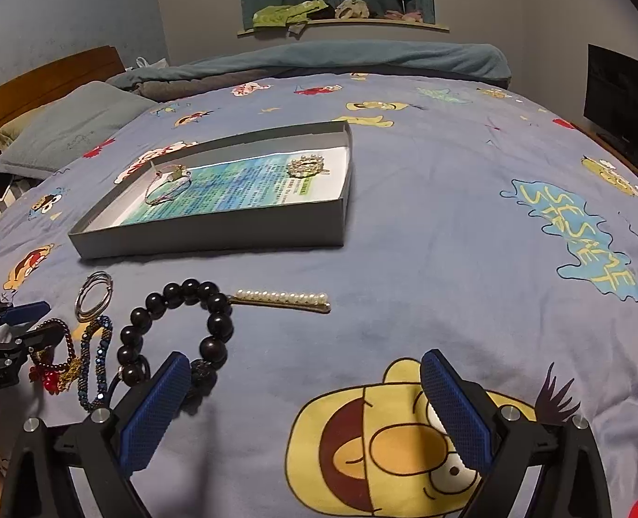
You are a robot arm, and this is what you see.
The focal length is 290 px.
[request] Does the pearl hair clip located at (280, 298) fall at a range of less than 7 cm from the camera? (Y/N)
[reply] N
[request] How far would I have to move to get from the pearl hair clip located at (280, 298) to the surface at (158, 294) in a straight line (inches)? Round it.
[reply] 3
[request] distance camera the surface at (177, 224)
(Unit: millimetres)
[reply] 192
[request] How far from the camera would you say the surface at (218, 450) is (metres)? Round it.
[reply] 0.11
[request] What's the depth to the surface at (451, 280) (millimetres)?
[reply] 159
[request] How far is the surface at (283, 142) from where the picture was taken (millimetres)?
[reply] 330
